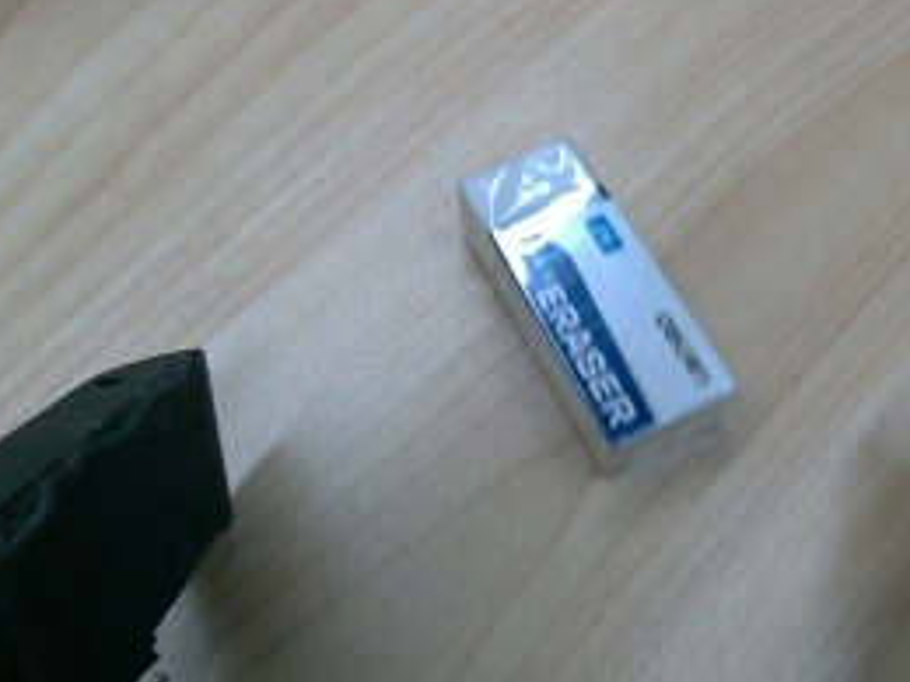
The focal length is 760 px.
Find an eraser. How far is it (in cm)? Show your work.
Location: (593, 299)
Opposite edges: (509, 161), (678, 443)
Size in the image = sqrt((678 - 509)**2 + (443 - 161)**2) = 329 px
True size ~ 4.3 cm
Distance = focal length * true size / size in the image = 760 * 4.3 / 329 = 9.9 cm
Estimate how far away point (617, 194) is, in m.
0.11
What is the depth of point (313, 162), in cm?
11.6
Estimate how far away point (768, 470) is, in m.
0.10
